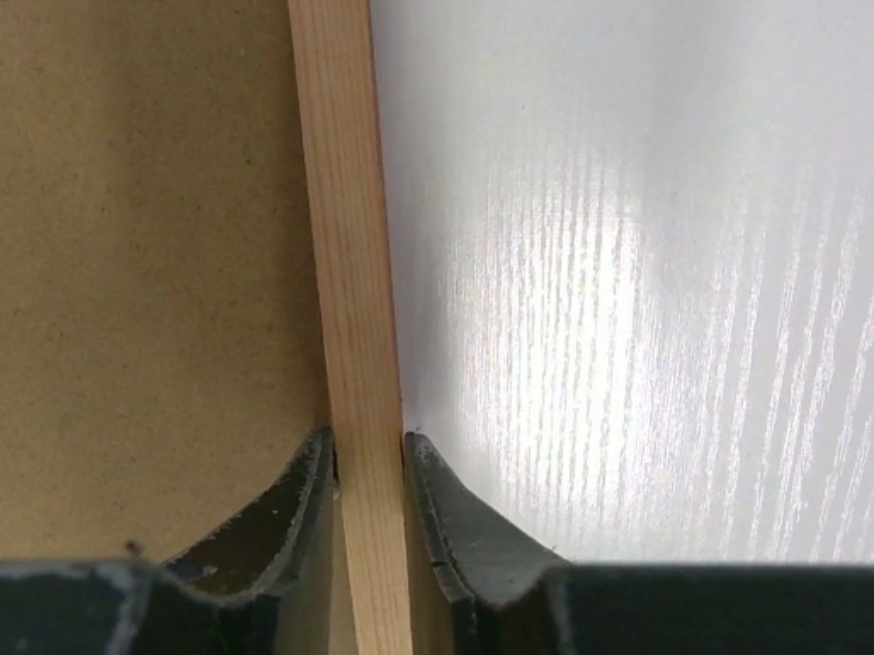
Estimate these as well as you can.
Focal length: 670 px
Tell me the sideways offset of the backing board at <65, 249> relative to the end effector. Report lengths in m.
0.069 meters left
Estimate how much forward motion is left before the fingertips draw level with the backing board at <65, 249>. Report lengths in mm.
About 35 millimeters
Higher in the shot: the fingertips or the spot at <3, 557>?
The fingertips
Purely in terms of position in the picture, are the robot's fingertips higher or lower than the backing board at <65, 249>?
Lower
